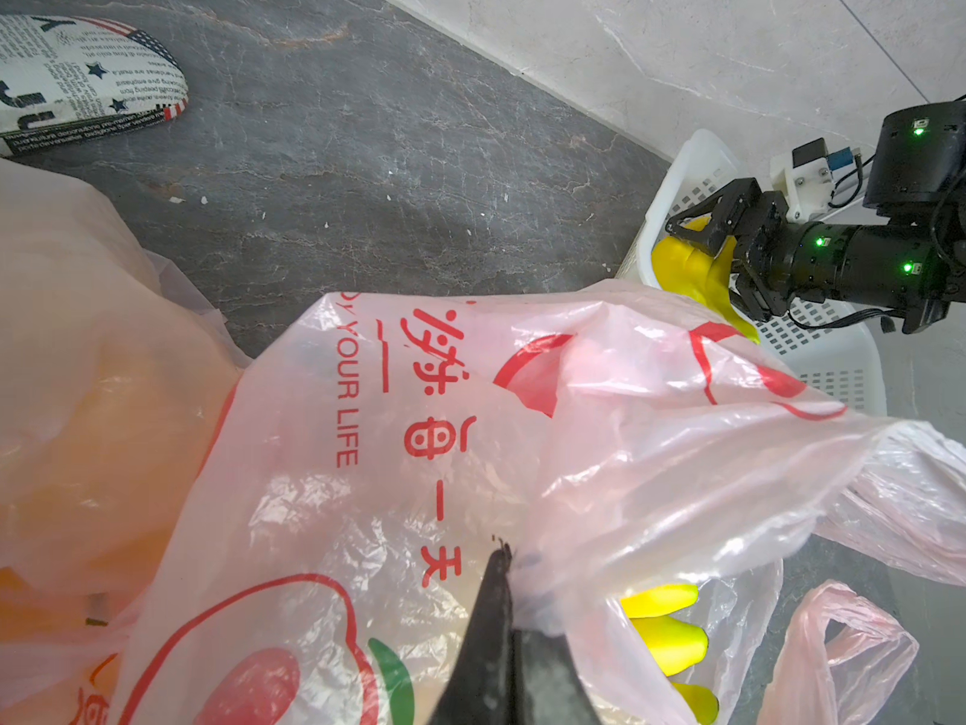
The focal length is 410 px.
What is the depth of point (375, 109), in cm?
35.5
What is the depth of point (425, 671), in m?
0.102
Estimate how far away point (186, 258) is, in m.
0.250
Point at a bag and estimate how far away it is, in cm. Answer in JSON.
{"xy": [87, 376], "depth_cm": 11.7}
